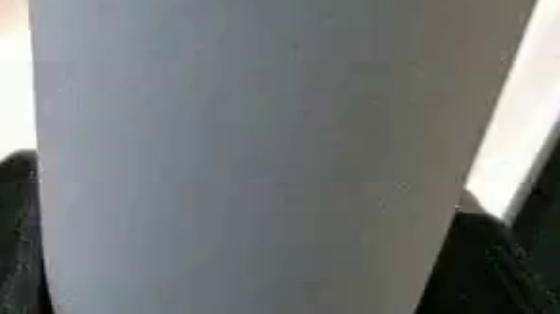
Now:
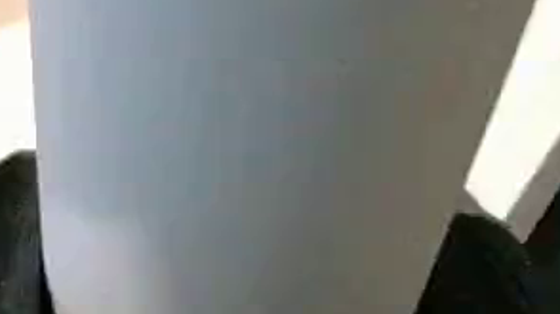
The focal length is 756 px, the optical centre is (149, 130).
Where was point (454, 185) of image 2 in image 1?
on the gripper
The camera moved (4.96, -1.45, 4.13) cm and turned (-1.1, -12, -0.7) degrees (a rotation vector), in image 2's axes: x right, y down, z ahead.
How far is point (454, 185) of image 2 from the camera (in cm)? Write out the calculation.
Same point in image 1: it moves with the camera, so can't triangulate
Depth by eye ≈ 6.2 cm
